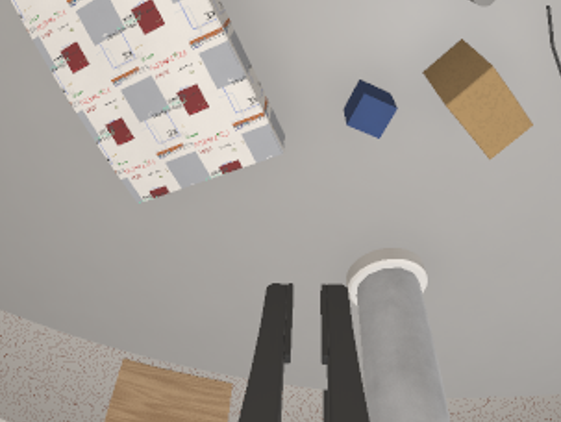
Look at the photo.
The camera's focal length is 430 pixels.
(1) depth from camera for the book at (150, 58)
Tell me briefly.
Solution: The depth of the book at (150, 58) is 29.3 centimeters.
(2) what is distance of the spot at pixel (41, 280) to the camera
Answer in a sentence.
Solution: Along the camera's viewing axis, the spot at pixel (41, 280) is 51.8 centimeters out.
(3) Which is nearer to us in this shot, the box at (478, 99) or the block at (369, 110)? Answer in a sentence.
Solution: For the box at (478, 99) versus the block at (369, 110), closer to the camera is the box.
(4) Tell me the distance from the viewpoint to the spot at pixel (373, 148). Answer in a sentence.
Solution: The distance between the lens and the spot at pixel (373, 148) is 37.0 centimeters.
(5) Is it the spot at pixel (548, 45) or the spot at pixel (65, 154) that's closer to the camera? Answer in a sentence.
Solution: Of the spot at pixel (548, 45) and the spot at pixel (65, 154), the one in front from the camera's view is the spot at pixel (548, 45).
